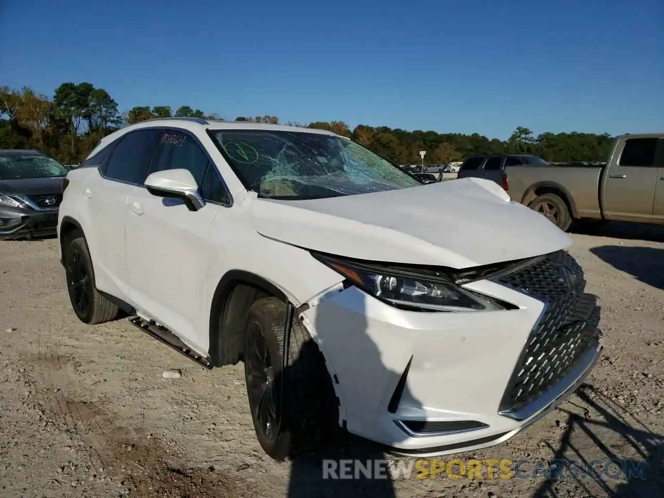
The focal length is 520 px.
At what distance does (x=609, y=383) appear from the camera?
357 cm

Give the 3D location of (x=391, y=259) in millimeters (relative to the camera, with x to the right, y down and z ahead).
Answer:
(251, 43, 2193)

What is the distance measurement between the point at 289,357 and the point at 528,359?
106cm

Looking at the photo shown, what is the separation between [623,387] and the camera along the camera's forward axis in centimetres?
352

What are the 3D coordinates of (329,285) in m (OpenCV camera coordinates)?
(-0.01, 0.16, 2.24)

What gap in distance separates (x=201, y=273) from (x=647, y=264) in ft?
22.2

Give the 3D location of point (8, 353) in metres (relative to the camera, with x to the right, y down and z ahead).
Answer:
(-2.64, 0.85, 4.23)

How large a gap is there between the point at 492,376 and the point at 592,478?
96 cm

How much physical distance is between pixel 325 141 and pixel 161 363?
2.15 metres

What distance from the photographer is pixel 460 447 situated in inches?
86.1

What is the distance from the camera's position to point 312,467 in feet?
8.88

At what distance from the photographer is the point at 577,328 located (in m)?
2.56

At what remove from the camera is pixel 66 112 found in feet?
128

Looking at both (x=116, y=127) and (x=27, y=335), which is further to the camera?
(x=116, y=127)

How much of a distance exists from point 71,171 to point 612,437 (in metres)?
4.94

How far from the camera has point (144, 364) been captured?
4.04 meters

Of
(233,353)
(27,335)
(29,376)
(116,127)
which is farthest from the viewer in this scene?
(116,127)

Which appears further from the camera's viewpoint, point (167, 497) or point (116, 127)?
point (116, 127)

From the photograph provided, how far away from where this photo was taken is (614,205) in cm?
921

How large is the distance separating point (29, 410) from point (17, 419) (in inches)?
4.7

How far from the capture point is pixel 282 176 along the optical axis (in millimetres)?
3191

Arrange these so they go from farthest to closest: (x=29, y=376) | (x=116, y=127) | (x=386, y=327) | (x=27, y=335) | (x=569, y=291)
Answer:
(x=116, y=127) > (x=27, y=335) > (x=29, y=376) > (x=569, y=291) > (x=386, y=327)

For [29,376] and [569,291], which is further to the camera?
[29,376]
